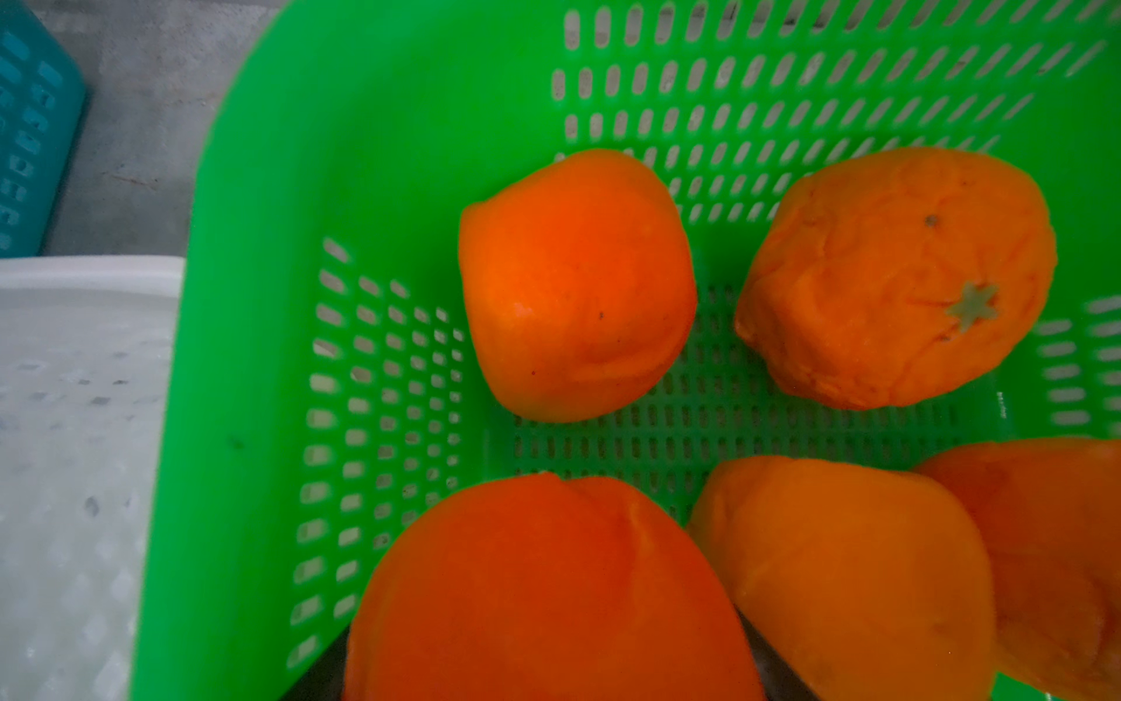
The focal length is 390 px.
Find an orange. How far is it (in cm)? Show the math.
Pixel: (574, 246)
Opposite edges: (469, 324), (689, 250)
Apparent span = sqrt((689 - 469)**2 + (324 - 250)**2) = 232 px
True span ~ 6.2 cm
Distance from the camera = focal length * true span / apparent span = 390 * 6.2 / 232 = 10.4 cm
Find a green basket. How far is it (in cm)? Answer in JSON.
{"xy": [394, 108], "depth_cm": 9.3}
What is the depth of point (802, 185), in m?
0.120
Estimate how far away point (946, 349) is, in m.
0.096
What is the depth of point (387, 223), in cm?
10.5
